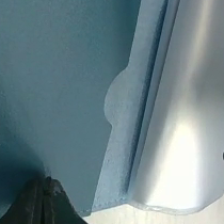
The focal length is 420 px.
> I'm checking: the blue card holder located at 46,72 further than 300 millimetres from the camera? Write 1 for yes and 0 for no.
0
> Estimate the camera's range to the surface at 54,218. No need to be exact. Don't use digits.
One hundred two millimetres
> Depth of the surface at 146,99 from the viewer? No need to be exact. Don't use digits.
One hundred sixty-six millimetres
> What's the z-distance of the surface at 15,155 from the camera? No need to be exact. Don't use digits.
One hundred thirty-four millimetres
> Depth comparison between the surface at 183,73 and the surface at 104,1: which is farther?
The surface at 183,73
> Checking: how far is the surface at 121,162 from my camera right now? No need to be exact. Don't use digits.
One hundred seventy millimetres
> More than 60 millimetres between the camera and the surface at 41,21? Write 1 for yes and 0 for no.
1
